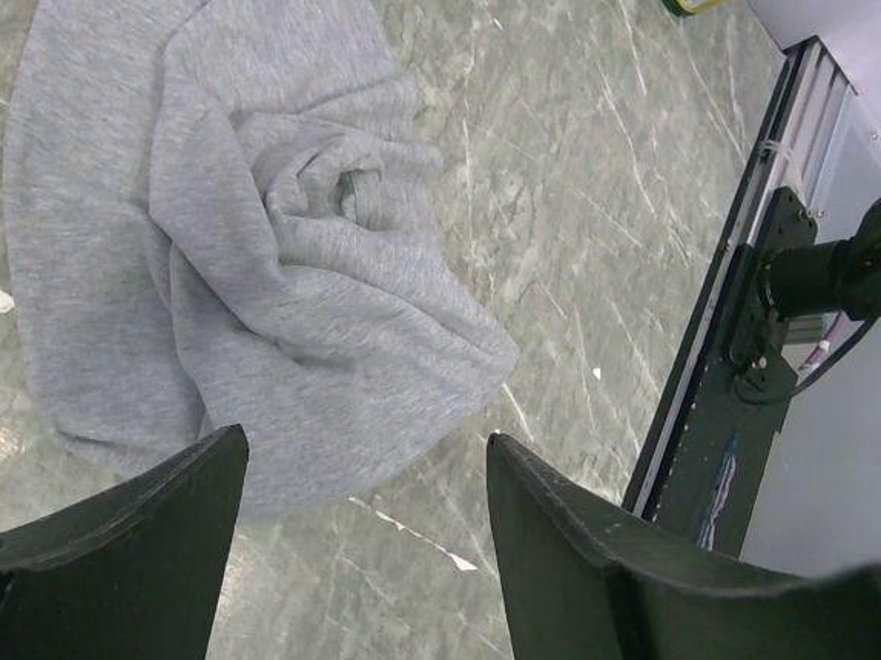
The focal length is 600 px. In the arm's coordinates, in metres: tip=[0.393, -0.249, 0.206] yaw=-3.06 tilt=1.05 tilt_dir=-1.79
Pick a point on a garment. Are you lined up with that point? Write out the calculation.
Garment: pixel (224, 254)
Going straight down, the gripper lands at: (212, 435)
Error right in the image ~ -0.010 m
Error up in the image ~ 0.079 m
Image right, in the arm's axes = (cos(yaw), sin(yaw)) = (cos(-3.06), sin(-3.06)) = (-0.997, -0.082)
Image up, in the arm's axes = (-sin(yaw), cos(yaw)) = (0.082, -0.997)
Move = error right * image right + error up * image up = -0.010 * (-0.997, -0.082) + 0.079 * (0.082, -0.997) = (0.016, -0.078) m
Goal = tip + move = (0.393, -0.249) + (0.016, -0.078) = (0.409, -0.327) m
Distance to move = sqrt(0.016**2 + (-0.078)**2) = 0.080 m
Lined up (within 0.02 m)? 0.080 >= 0.02, so no
